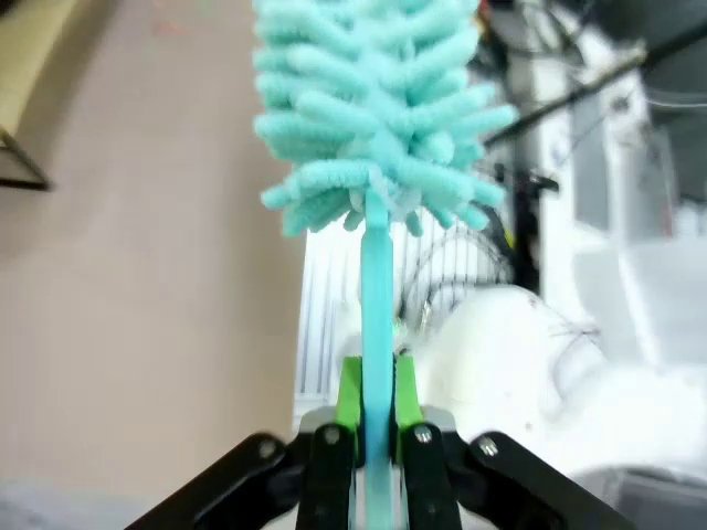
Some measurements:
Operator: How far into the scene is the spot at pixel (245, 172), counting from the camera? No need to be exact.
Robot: 54 centimeters
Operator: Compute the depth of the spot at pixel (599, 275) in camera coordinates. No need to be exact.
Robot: 60 centimeters
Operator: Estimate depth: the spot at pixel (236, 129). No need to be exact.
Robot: 54 centimeters
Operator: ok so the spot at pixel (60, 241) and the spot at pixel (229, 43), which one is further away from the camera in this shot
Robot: the spot at pixel (229, 43)
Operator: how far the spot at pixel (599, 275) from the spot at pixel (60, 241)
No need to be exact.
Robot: 83 centimeters
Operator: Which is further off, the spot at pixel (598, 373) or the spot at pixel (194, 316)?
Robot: the spot at pixel (598, 373)
